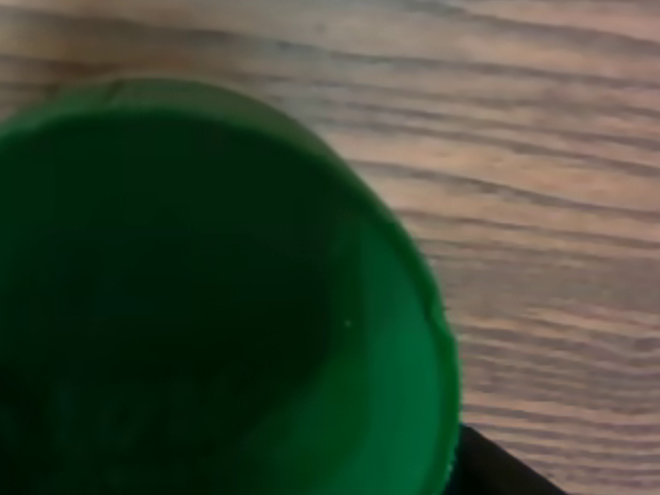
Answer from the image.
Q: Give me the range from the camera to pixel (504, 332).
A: In this image, the depth of pixel (504, 332) is roughly 174 millimeters.
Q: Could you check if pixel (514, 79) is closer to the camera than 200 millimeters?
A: Yes.
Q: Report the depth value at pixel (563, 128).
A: Pixel (563, 128) appears at a camera distance of 162 millimeters.
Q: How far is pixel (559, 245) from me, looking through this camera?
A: Pixel (559, 245) has a depth from the camera of 170 millimeters.
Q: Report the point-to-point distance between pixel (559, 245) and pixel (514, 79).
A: Between pixel (559, 245) and pixel (514, 79), the distance is 40 millimeters.
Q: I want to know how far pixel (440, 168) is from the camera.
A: Measured from the camera, pixel (440, 168) is 158 millimeters away.
